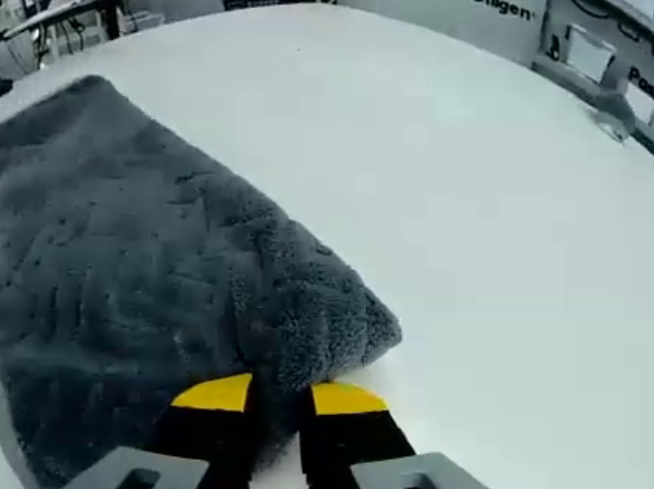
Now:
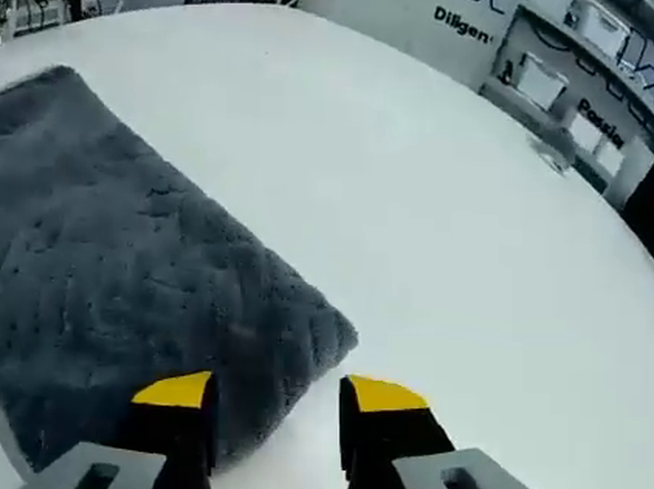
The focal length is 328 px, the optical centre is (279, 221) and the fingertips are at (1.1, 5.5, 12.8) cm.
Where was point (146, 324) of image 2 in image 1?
[170, 319]
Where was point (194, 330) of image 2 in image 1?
[221, 325]
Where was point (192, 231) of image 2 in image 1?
[217, 213]
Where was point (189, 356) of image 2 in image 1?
[219, 353]
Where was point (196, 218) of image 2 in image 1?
[220, 200]
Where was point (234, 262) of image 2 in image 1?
[261, 243]
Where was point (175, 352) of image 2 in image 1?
[205, 349]
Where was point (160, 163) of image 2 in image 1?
[188, 150]
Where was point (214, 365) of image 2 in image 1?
[246, 364]
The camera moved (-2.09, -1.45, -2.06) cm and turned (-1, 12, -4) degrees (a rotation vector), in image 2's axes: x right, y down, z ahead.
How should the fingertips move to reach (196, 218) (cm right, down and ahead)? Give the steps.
In image 1: (220, 200)
Lens distortion: small
Without the rotation = (220, 200) rotated by (1, -12, 4) degrees = (147, 186)
Disparity in x = 147 - 196 = -49 px
Pixels from centre = 147 - 279 = -132 px
Depth = (focal length * move right - pixels from centre * move ahead) / disparity = (328 * (-2.09) - (-132) * (-2.06)) / (-49) = (-685.52 - 271.92) / (-49) = -957.44 / (-49) = 19.5 cm
Right of the camera = (x - centre x) * depth / focal length = (196 - 279) * 19.5 / 328 = -4.9 cm
Down from the camera = (y - centre y) * depth / focal length = (218 - 221) * 19.5 / 328 = -0.2 cm
Offset = (right, down, depth) - fingertips = (-4.9, -0.2, 19.5) - (1.1, 5.5, 12.8) = (-6.0, -5.7, 6.7) cm
Would the fingertips close on that exact spot? no
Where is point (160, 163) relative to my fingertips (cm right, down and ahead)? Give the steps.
In image 1: (188, 150)
Lens distortion: small
Without the rotation = (188, 150) rotated by (1, -12, 4) degrees = (114, 128)
Disparity in x = 114 - 160 = -46 px
Pixels from centre = 114 - 279 = -165 px
Depth = (focal length * move right - pixels from centre * move ahead) / disparity = (328 * (-2.09) - (-165) * (-2.06)) / (-46) = (-685.52 - 339.9) / (-46) = -1025.42 / (-46) = 22.3 cm
Right of the camera ~ -8.6 cm
Down from the camera ~ -4.2 cm
Offset = (right, down, depth) - fingertips = (-8.6, -4.2, 22.3) - (1.1, 5.5, 12.8) = (-9.7, -9.7, 9.5) cm
Would the fingertips close on that exact spot? no
